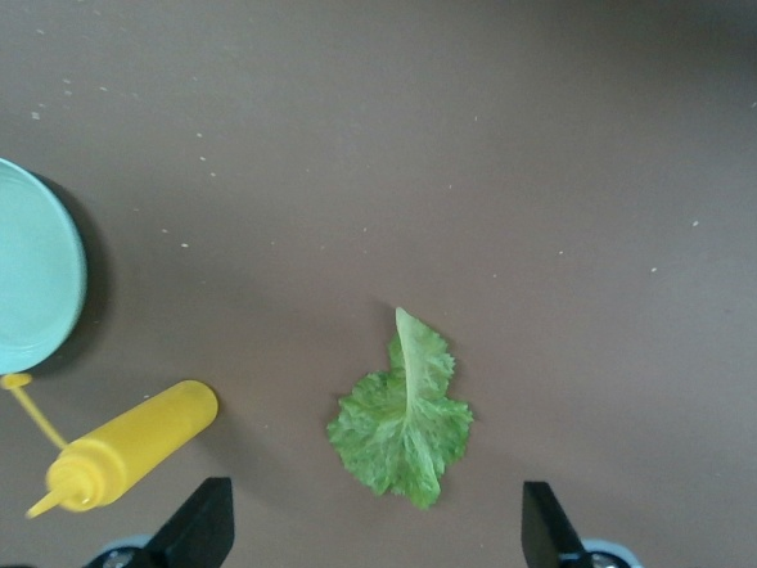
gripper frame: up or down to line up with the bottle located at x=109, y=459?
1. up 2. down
2
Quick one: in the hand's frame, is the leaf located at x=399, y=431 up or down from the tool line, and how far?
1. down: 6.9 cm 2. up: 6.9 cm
1
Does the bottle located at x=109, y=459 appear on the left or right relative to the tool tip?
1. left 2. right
1
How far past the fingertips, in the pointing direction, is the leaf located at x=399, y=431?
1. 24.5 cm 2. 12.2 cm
1
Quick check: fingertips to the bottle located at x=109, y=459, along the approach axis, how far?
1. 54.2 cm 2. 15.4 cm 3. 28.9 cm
2
